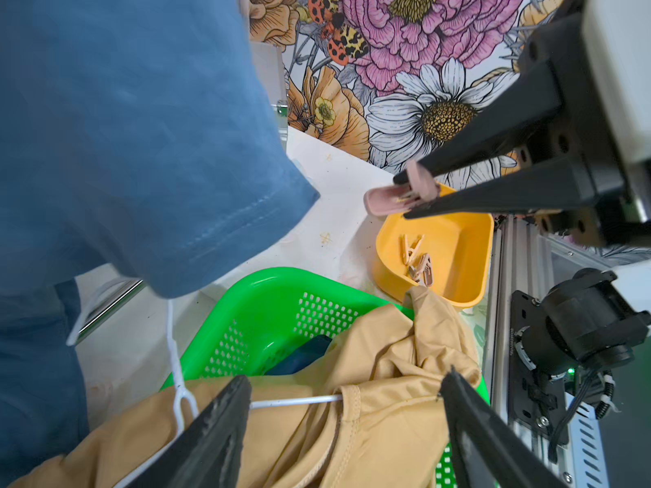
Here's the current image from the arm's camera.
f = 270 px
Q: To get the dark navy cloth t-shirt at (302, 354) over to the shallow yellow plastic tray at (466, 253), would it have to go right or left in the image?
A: right
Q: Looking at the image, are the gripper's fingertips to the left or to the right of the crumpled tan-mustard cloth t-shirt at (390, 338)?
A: left
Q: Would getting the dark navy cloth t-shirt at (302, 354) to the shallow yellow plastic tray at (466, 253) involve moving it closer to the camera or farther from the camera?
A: farther
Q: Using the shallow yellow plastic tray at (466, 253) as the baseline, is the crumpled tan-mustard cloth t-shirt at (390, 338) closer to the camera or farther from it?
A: closer
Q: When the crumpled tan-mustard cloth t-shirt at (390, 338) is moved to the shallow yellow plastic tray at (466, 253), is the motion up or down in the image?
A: up
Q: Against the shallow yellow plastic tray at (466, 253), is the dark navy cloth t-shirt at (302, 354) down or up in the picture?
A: down
